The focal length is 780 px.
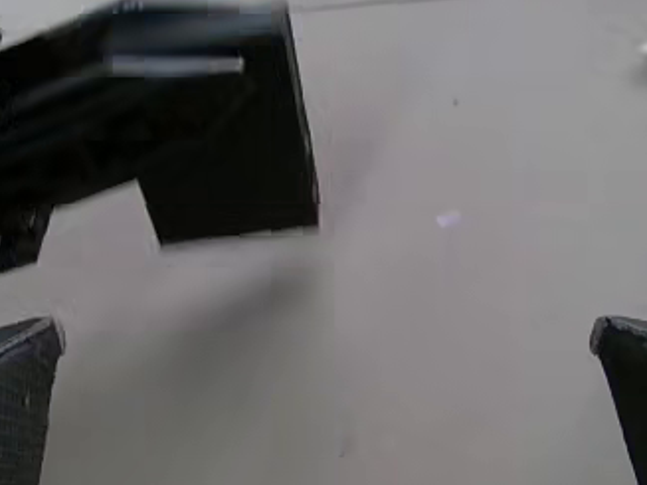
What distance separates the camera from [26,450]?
80 millimetres

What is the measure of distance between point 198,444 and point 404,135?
13.4cm

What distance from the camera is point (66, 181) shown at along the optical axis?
0.619ft

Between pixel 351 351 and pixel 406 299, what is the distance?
0.072ft

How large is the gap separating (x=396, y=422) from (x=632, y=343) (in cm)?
10.5

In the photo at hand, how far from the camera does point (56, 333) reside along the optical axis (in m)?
0.098

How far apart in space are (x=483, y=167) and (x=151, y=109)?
0.119 m

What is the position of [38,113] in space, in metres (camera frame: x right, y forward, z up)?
(-0.065, 0.175, 0.029)

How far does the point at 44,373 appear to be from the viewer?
9.0 centimetres

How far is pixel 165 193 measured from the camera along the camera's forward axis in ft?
0.694

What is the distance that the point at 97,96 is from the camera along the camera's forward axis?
17.2 centimetres

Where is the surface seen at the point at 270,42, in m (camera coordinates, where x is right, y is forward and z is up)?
(-0.014, 0.201, 0.050)

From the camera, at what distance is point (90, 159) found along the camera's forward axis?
18.3cm

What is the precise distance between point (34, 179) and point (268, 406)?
8.7 centimetres

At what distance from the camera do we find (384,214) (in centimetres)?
25.5

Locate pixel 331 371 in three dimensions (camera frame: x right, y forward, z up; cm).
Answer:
(0.2, 21.6, -3.6)

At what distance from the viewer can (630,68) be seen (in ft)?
0.880
